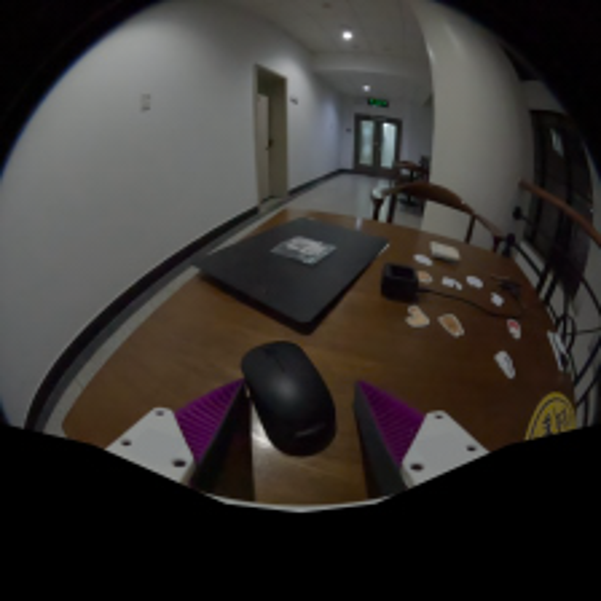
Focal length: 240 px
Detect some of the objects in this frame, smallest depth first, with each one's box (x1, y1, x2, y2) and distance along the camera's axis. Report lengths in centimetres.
- small paper sticker: [437, 314, 464, 338], 27.5 cm
- small paper sticker: [405, 306, 429, 327], 28.2 cm
- black power adapter: [381, 263, 419, 300], 30.0 cm
- black laptop: [201, 217, 389, 327], 34.9 cm
- wooden chair: [370, 180, 504, 252], 102.3 cm

